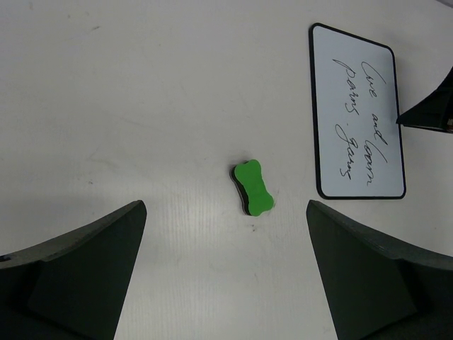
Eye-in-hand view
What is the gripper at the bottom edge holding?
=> nothing, its jaws are open
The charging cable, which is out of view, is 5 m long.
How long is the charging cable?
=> 5 m
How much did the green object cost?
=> can't tell from the photo
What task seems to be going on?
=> erasing a small whiteboard
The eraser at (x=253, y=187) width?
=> Close to 1.5 inches.
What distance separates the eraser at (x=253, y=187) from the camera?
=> I'd estimate 14.4 inches.
